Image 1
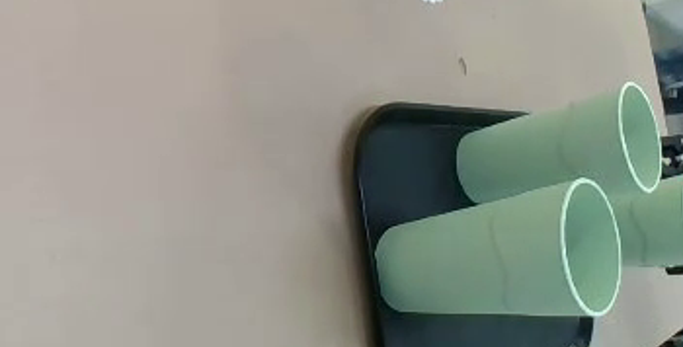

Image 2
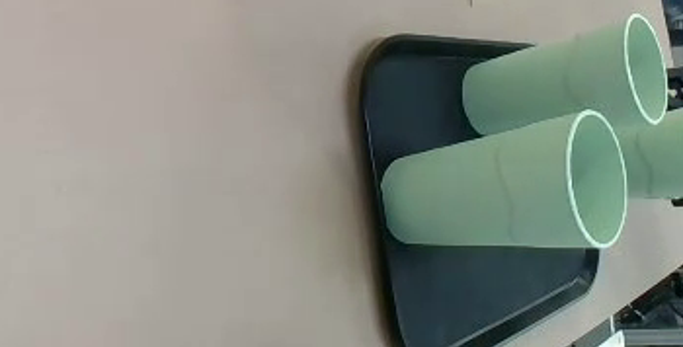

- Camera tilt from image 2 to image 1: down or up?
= up
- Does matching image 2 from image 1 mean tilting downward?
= yes
